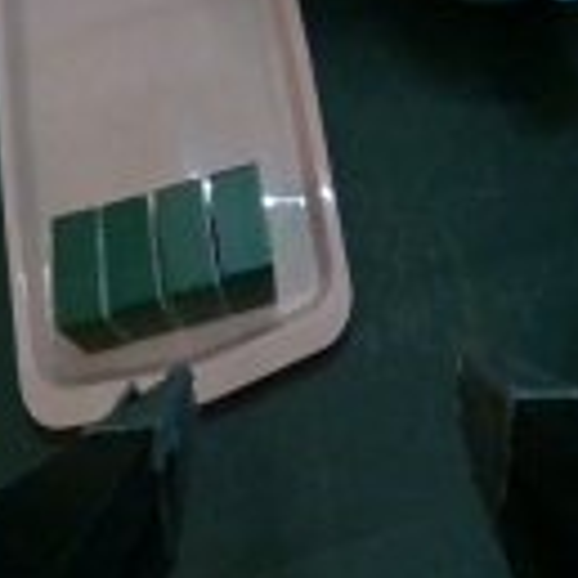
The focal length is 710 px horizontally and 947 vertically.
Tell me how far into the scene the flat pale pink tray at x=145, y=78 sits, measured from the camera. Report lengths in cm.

33.4 cm

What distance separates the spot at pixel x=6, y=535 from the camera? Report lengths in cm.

8.5 cm

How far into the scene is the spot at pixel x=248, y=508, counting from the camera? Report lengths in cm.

28.8 cm

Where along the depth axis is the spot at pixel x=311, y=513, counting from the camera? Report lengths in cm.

28.7 cm

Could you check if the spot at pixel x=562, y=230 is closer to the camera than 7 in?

no

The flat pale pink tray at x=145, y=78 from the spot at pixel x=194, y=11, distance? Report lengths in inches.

1.4 in

